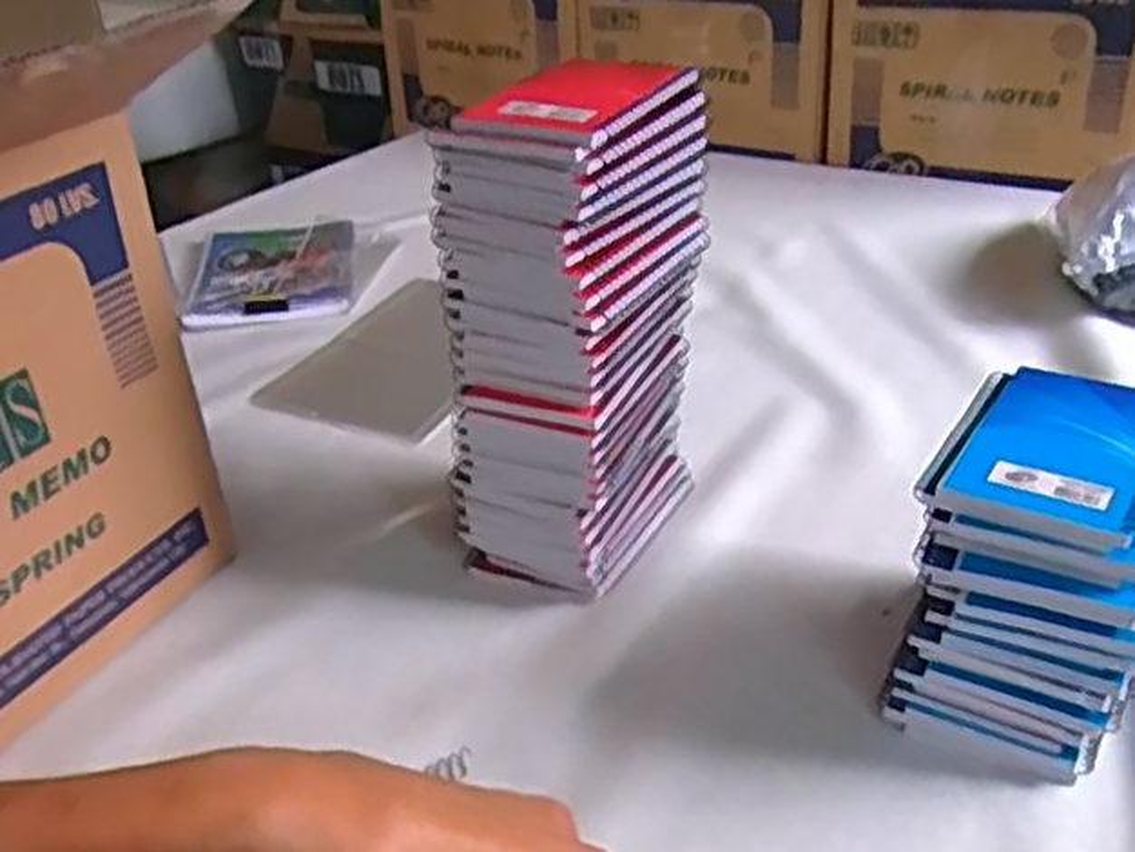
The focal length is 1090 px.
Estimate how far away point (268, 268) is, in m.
1.101
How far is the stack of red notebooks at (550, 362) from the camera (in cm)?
64.3
